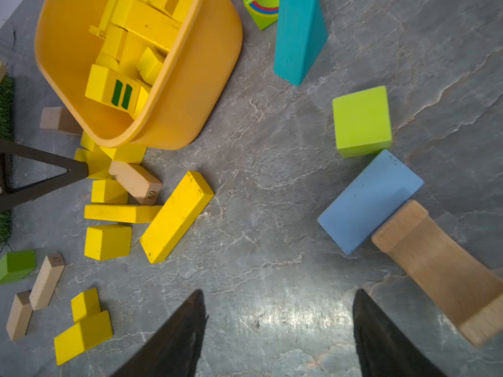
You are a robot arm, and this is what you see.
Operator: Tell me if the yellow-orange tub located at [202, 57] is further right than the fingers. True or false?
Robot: False.
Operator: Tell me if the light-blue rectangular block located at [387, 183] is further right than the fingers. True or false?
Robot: True.
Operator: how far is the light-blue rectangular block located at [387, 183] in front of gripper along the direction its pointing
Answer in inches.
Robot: 2.0in.
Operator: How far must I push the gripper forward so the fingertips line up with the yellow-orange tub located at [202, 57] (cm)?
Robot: 12.0cm.
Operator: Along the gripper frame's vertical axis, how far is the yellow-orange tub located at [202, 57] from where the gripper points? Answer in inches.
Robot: 3.8in up.
